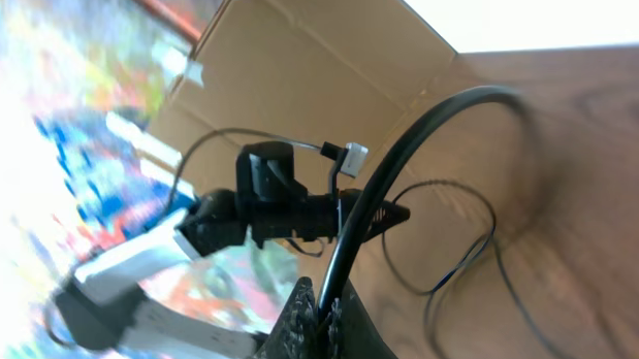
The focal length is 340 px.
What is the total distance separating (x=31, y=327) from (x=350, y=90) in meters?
1.32

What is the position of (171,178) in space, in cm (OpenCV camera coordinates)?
(-46.6, -0.2, 104.4)

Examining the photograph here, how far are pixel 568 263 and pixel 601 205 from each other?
7.9 centimetres

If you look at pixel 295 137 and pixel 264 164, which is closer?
pixel 264 164

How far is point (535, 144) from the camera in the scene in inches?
20.81

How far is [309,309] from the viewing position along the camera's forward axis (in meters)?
0.07

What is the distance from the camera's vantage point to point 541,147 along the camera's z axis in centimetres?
51.6

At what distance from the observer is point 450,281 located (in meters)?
0.52

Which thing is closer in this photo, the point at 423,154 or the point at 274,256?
the point at 423,154

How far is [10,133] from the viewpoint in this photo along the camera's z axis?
939mm

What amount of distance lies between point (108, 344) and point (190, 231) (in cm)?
21.2

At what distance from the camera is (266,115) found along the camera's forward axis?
3.256 feet

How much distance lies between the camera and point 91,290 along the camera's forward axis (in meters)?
0.44

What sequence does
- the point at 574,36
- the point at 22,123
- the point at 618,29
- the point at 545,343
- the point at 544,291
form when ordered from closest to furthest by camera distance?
1. the point at 545,343
2. the point at 544,291
3. the point at 618,29
4. the point at 574,36
5. the point at 22,123

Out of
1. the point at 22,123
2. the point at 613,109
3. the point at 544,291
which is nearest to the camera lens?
the point at 544,291

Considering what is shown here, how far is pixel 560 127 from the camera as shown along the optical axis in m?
0.51

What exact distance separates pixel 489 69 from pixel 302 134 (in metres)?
0.52

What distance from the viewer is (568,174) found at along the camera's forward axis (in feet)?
1.49

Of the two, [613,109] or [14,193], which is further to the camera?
[14,193]

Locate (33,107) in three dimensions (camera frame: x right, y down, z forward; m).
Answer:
(-0.814, -0.204, 0.928)

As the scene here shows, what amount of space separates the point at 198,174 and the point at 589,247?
962 mm

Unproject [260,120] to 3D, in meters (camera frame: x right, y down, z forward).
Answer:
(-0.176, -0.177, 0.997)

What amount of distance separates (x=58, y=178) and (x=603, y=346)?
1273mm
